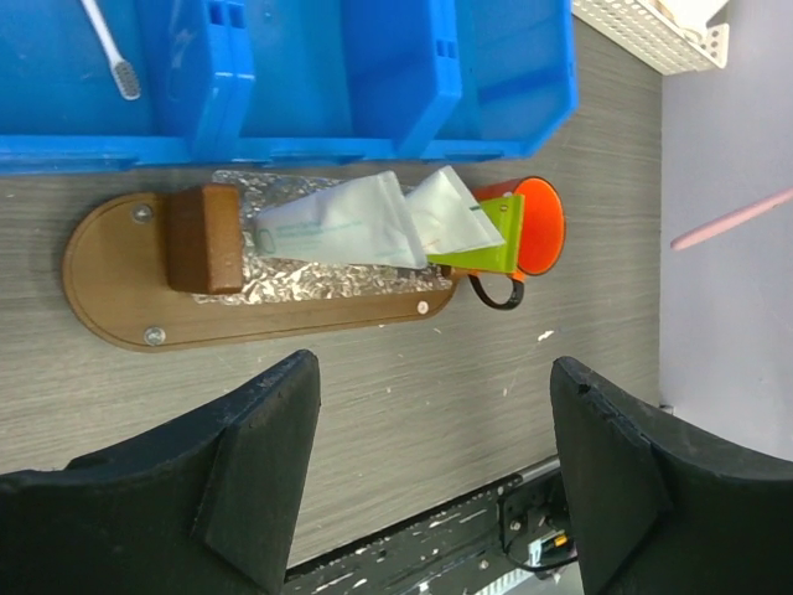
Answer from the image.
Would you say the orange mug is less than 30 inches from the gripper's fingertips? True or false? -> true
